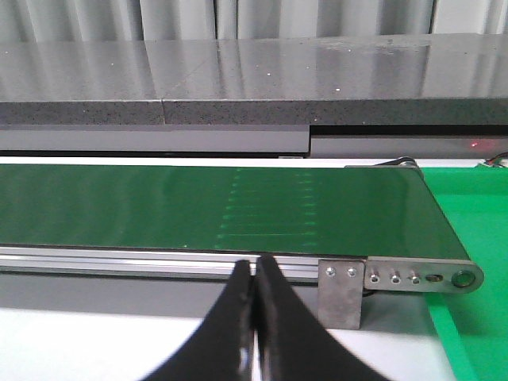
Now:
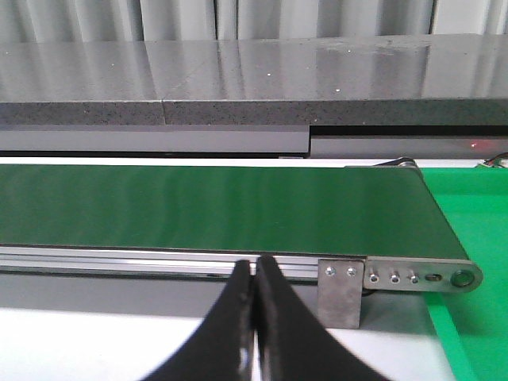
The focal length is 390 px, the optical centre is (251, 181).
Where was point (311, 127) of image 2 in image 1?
[311, 127]
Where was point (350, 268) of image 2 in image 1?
[350, 269]
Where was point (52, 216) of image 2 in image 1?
[51, 216]
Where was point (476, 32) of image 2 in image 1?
[476, 31]
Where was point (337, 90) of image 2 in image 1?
[337, 89]
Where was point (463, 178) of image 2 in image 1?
[464, 178]
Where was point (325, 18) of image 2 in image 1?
[325, 18]
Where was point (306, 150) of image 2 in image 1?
[306, 150]
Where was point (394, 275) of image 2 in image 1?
[394, 276]
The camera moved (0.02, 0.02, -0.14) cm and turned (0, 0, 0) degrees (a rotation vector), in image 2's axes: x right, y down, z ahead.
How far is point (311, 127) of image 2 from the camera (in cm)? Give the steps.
Same point in image 1: (311, 127)
Lens distortion: small
Corrected for the turn = (311, 127) rotated by (0, 0, 0) degrees = (311, 127)
Disparity in x = 311 - 311 = 0 px, too small to triangulate
Depth by eye ≈ 60.3 cm
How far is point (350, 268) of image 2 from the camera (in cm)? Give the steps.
Same point in image 1: (350, 269)
Lens distortion: small
Corrected for the turn = (350, 269) rotated by (0, 0, 0) degrees = (350, 269)
Disparity in y = 269 - 268 = 1 px, too small to triangulate
Depth by eye ≈ 29.1 cm
